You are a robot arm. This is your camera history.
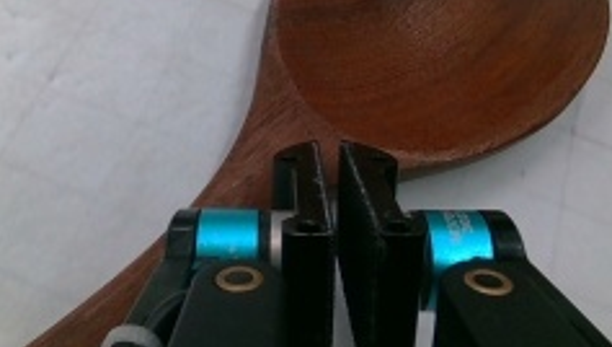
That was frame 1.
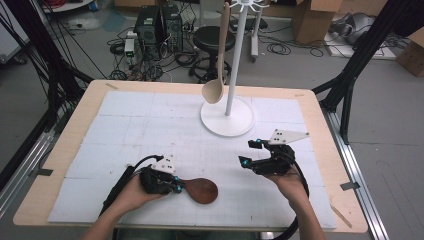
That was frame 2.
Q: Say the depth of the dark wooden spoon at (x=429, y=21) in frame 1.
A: approximately 134 mm
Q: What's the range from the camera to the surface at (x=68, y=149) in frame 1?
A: approximately 119 mm
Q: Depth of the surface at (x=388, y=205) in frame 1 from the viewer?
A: approximately 79 mm
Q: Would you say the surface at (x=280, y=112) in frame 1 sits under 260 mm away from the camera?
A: yes
